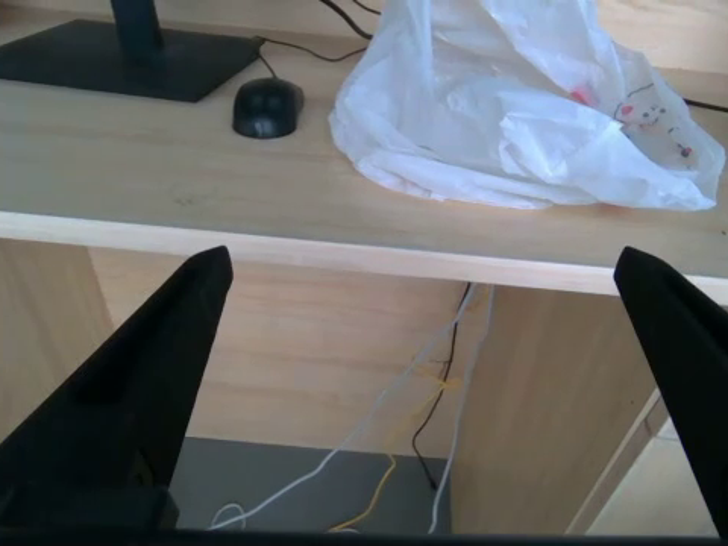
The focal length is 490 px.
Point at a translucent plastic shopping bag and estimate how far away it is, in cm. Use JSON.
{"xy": [514, 105], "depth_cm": 24.3}
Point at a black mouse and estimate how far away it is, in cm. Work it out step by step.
Location: (267, 105)
Edges: (236, 104), (298, 112)
Span in the image = √((298 - 236)² + (112 - 104)²) = 63 px
Physical span ≈ 4.6 cm
Distance from the camera = focal length × physical span / span in the image = 490 × 4.6 / 63 = 35.8 cm
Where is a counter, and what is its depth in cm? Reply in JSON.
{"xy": [437, 246], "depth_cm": 26.7}
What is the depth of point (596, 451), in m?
0.42
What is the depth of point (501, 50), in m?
0.45
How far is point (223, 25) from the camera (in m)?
0.60
